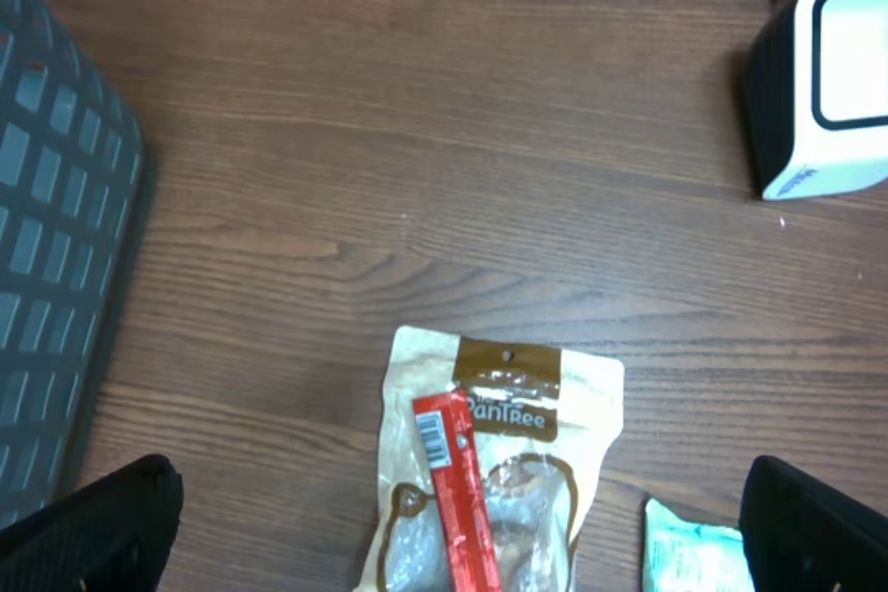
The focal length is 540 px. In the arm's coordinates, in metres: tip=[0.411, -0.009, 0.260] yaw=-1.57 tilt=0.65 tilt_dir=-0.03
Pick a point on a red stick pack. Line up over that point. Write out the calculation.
Red stick pack: pixel (443, 421)
Spot straight below the gripper: (440, 429)
Error right in the image ≈ 0.001 m
Error up in the image ≈ 0.004 m
Image right, in the arm's axes = (cos(yaw), sin(yaw)) = (cos(-1.57), sin(-1.57)) = (0.001, -1.000)
Image up, in the arm's axes = (-sin(yaw), cos(yaw)) = (1.000, 0.001)
Move = error right * image right + error up * image up = 0.001 * (0.001, -1.000) + 0.004 * (1.000, 0.001) = (0.004, -0.001) m
Target = tip + move = (0.411, -0.009) + (0.004, -0.001) = (0.415, -0.010) m
Length of the move = sqrt(0.004^2 + (-0.001)^2) = 0.004 m
Lined up before the move (within 0.02 m)? 0.004 < 0.02, so yes
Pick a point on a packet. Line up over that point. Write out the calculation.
Packet: pixel (545, 392)
Spot straight below the gripper: (440, 429)
Error right in the image ≈ 0.066 m
Error up in the image ≈ 0.023 m
Image right, in the arm's axes = (cos(yaw), sin(yaw)) = (cos(-1.57), sin(-1.57)) = (0.001, -1.000)
Image up, in the arm's axes = (-sin(yaw), cos(yaw)) = (1.000, 0.001)
Move = error right * image right + error up * image up = 0.066 * (0.001, -1.000) + 0.023 * (1.000, 0.001) = (0.023, -0.066) m
Target = tip + move = (0.411, -0.009) + (0.023, -0.066) = (0.434, -0.075) m
Length of the move = sqrt(0.023^2 + (-0.066)^2) = 0.070 m
Lined up before the move (within 0.02 m)? 0.070 >= 0.02, so no
